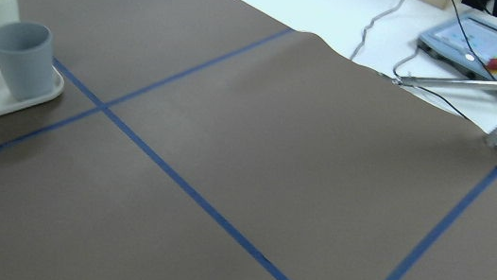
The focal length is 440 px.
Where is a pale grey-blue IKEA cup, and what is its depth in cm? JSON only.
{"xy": [21, 39], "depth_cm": 57.9}
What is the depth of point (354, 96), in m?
0.65
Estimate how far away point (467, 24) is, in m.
1.02
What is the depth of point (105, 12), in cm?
78.7
